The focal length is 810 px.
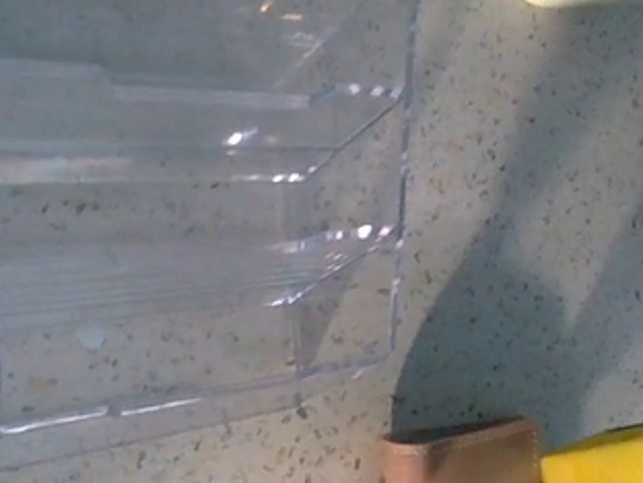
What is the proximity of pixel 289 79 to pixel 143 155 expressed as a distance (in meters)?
0.052

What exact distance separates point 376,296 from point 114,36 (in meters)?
0.113

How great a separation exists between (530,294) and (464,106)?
0.256 ft

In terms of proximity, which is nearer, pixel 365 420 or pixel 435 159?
pixel 365 420

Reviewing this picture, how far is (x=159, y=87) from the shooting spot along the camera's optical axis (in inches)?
8.63

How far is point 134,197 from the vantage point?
0.214 metres

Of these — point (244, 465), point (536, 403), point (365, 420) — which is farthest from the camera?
point (536, 403)

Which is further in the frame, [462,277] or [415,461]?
[462,277]

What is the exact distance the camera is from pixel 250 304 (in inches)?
9.24

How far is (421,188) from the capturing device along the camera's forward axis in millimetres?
280

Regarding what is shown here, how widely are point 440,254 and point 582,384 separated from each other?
0.100m

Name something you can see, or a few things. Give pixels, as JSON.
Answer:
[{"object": "clear plastic box", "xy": [155, 162]}]

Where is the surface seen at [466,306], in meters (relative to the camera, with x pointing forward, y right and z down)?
(0.292, 0.053, 0.024)

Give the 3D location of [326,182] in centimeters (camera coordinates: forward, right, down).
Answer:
(24.2, 0.1, -1.7)

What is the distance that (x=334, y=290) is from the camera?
25.3 cm

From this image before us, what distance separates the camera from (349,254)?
9.83 inches

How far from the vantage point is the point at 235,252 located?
232 millimetres

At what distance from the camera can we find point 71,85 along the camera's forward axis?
0.205 meters
